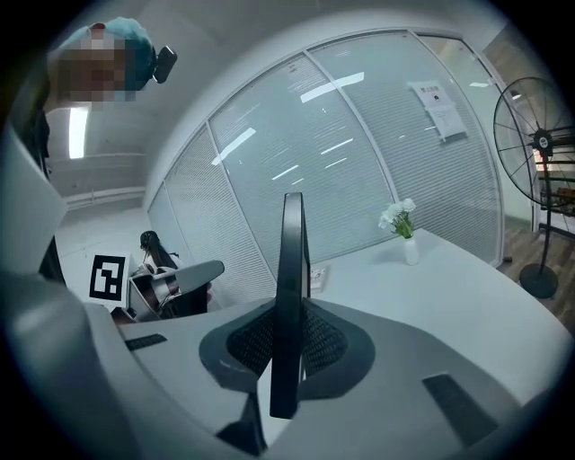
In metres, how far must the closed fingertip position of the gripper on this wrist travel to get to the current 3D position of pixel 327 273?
0.746

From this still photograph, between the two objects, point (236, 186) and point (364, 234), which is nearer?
point (364, 234)

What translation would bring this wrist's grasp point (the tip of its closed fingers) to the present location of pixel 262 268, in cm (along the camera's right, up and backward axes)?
(-22.8, -28.7, -107.4)

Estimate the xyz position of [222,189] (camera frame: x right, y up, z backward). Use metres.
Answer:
(-0.601, 0.372, -1.126)

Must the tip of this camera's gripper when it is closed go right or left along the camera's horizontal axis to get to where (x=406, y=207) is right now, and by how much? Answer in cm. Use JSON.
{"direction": "right", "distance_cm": 46.1}

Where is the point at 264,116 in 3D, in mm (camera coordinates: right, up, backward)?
(-189, 881, -860)

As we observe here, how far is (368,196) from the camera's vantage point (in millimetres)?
780

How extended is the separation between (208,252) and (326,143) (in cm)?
153.2

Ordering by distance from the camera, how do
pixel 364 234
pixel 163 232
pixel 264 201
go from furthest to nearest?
pixel 163 232 > pixel 264 201 > pixel 364 234

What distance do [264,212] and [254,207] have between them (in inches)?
3.77

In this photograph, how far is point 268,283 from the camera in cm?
120.7

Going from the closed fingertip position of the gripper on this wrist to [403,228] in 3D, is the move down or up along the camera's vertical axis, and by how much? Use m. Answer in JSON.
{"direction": "up", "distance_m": 0.060}

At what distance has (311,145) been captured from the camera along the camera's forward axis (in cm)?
81.9

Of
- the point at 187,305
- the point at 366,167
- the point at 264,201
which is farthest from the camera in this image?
the point at 264,201

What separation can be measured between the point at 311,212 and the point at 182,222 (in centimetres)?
157.4

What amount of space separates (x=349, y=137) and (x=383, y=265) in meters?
0.784

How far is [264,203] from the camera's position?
1031mm

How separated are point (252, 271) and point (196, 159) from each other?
4.235 feet

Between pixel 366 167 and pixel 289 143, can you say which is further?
pixel 289 143

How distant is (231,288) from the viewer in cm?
141.7

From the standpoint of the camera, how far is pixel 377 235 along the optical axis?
2.671ft

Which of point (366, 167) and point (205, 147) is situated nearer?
point (366, 167)

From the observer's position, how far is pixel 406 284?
39.7 centimetres

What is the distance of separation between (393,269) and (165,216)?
2.542 m

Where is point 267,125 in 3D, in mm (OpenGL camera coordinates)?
(-165, 796, -873)

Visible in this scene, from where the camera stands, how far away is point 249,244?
116.6 cm

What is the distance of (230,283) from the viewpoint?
1396 mm
